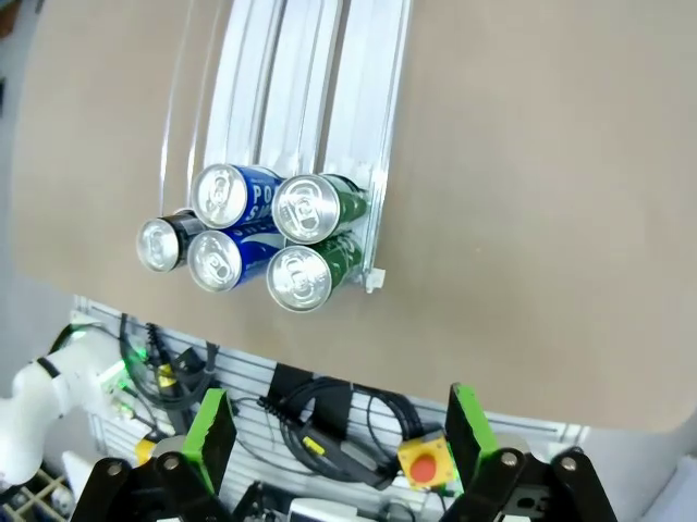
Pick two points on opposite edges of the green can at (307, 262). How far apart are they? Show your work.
Actual span ≈ 4.5 cm
Edges: (291, 246), (333, 289)
Span in the image = √((333 - 291)² + (289 - 246)²) = 60 px
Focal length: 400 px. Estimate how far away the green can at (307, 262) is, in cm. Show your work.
Depth = focal length · actual span / span in the image = 400 · 4.5 / 60 = 30.0 cm
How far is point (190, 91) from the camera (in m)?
0.43
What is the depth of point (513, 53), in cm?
34.6
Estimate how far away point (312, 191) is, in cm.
28.0
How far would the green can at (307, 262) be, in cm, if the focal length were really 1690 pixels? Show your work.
Depth = focal length · actual span / span in the image = 1690 · 4.5 / 60 = 126.8 cm
